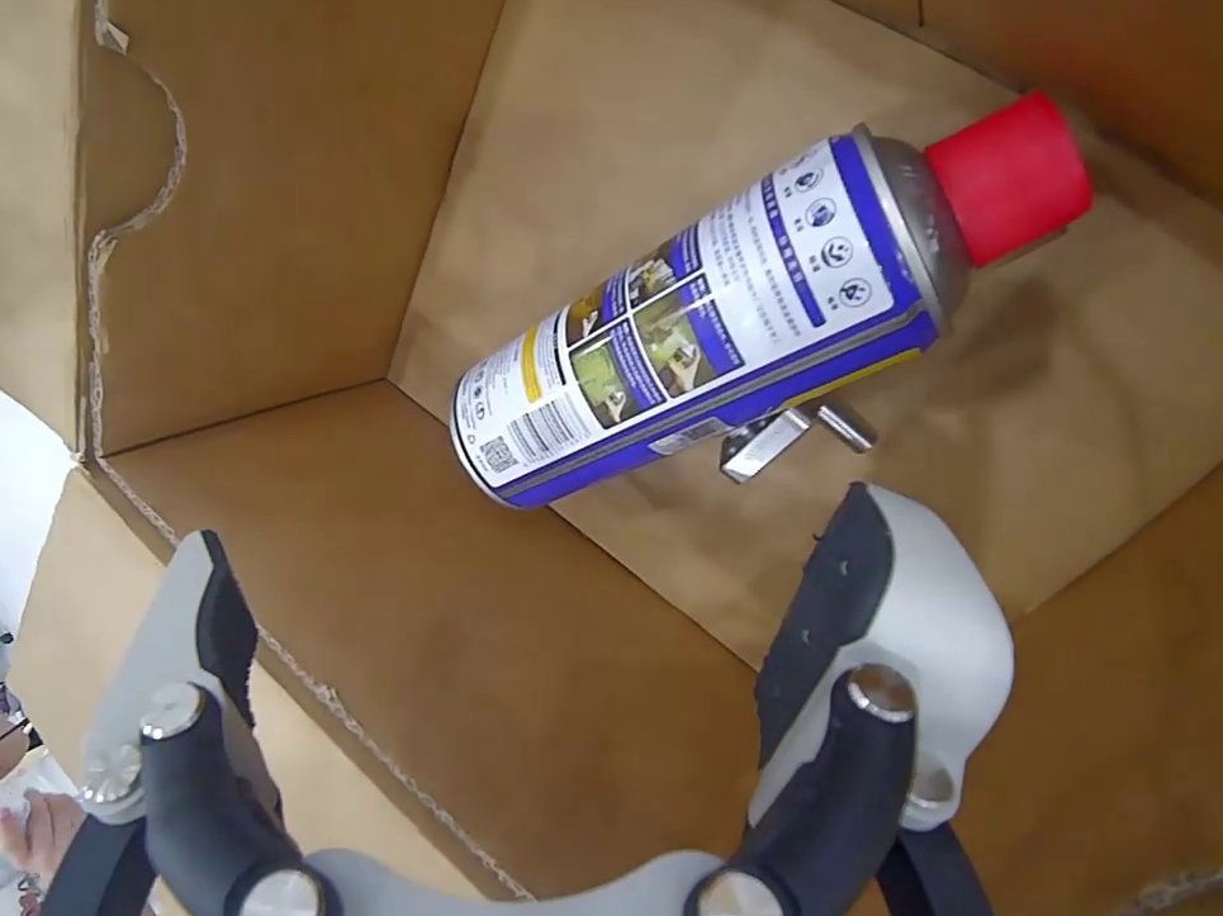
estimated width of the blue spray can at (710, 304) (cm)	6
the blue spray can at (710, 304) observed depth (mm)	167
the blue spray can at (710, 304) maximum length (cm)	20
